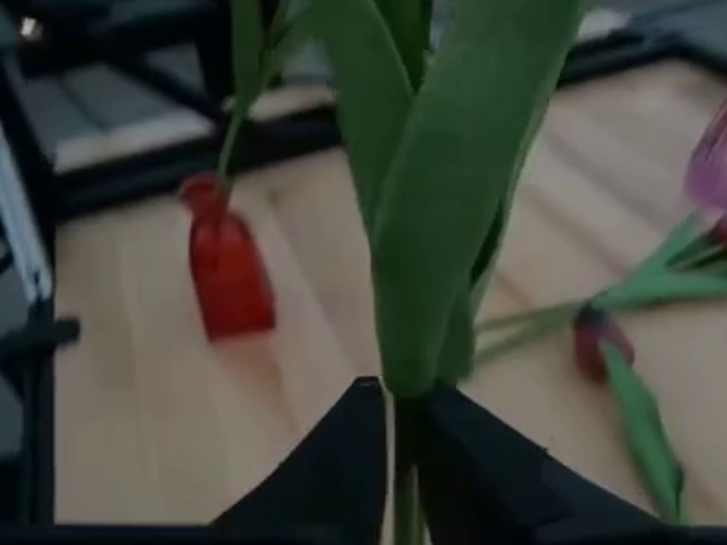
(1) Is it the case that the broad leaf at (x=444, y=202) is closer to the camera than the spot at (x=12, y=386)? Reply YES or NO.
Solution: YES
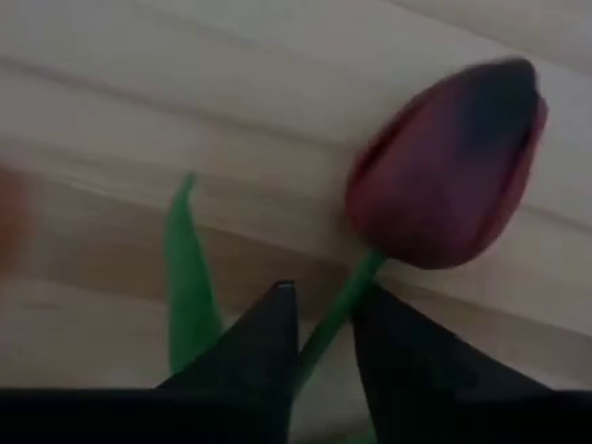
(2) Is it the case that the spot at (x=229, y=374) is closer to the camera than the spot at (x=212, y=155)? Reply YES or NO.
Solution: YES
